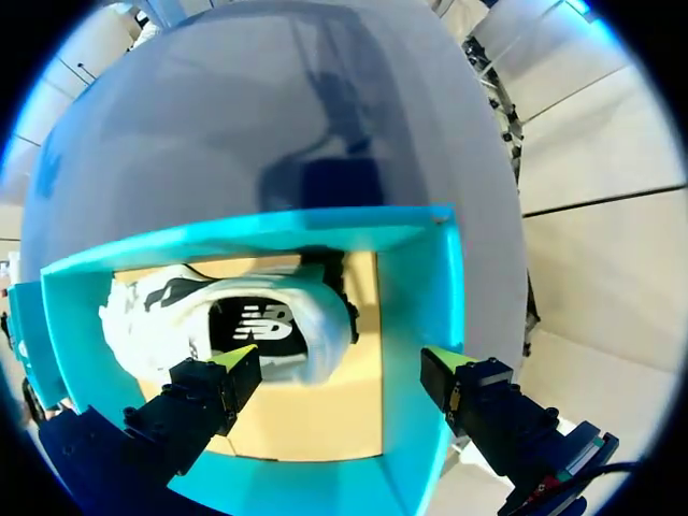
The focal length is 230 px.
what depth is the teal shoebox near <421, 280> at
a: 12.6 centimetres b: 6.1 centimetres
a
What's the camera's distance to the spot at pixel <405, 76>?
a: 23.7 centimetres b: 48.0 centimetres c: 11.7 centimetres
a
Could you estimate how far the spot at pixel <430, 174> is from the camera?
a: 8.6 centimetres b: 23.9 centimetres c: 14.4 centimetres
b
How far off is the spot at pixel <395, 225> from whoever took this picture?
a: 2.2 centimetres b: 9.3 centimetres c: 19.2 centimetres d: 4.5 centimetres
b
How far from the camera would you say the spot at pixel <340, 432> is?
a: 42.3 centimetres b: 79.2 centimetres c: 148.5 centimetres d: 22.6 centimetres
d
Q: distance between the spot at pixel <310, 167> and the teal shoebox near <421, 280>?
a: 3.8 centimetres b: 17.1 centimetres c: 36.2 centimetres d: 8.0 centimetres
b
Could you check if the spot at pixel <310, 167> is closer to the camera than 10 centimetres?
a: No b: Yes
a
